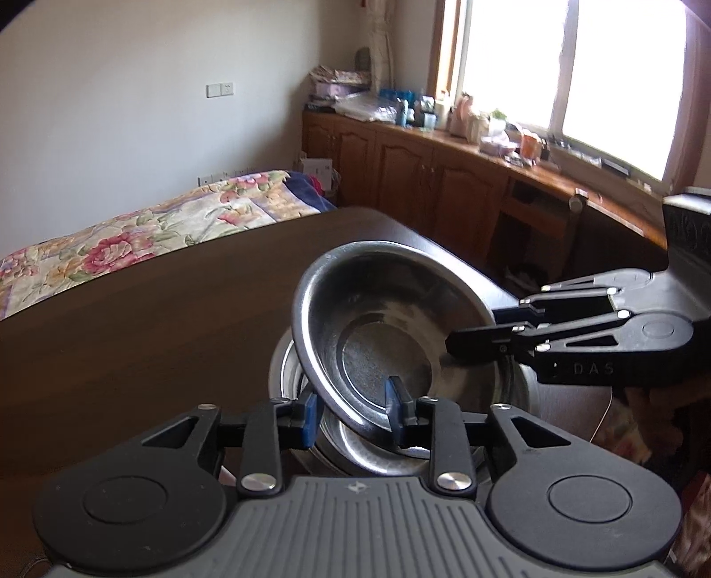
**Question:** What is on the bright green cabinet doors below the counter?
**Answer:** The cabinet doors below the counter are brown, not bright green.

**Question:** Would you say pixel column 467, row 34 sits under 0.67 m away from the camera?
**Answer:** no

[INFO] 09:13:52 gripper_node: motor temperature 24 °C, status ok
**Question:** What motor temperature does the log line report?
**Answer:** 24 °C

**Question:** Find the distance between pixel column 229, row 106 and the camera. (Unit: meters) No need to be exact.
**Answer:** 1.63 m

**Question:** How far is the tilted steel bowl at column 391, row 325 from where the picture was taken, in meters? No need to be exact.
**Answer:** 0.21 m

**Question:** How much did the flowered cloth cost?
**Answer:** Can't tell from the photo.

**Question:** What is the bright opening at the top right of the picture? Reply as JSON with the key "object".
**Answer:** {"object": "window"}

